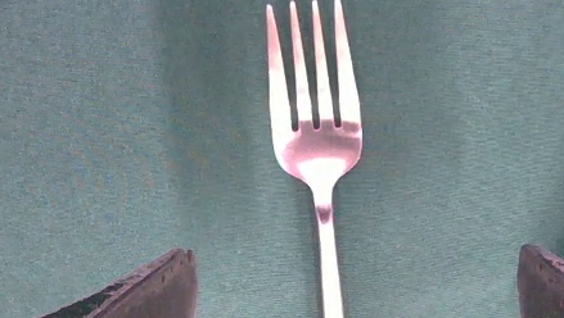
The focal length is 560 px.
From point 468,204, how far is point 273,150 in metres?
0.067

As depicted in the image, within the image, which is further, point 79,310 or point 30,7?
point 30,7

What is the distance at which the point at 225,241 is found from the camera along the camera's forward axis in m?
0.186

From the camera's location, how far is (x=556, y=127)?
166mm

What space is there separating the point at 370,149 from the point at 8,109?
105mm

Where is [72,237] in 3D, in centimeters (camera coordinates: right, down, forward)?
(-6.5, 2.5, 18.6)

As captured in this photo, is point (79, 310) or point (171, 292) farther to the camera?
point (171, 292)

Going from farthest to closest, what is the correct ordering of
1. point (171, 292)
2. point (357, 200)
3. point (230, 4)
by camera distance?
1. point (357, 200)
2. point (230, 4)
3. point (171, 292)

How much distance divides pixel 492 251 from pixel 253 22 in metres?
0.110

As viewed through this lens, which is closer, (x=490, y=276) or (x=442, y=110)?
(x=442, y=110)

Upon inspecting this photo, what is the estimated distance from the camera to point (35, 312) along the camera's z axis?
0.644 feet

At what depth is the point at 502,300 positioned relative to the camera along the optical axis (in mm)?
193

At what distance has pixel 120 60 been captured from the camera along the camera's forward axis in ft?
0.538

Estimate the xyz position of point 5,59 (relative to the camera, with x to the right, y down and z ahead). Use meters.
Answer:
(-0.074, -0.027, 0.165)

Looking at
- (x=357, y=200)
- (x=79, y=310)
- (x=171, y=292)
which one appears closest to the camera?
(x=79, y=310)

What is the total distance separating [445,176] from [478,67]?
36 mm

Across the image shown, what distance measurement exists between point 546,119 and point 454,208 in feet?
0.134

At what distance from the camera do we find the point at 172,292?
0.440 feet

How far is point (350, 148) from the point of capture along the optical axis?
171 millimetres

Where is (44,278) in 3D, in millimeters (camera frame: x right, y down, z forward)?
(-76, 40, 192)

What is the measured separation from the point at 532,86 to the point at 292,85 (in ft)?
0.239

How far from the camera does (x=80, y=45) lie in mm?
163

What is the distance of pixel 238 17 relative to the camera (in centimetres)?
15.8
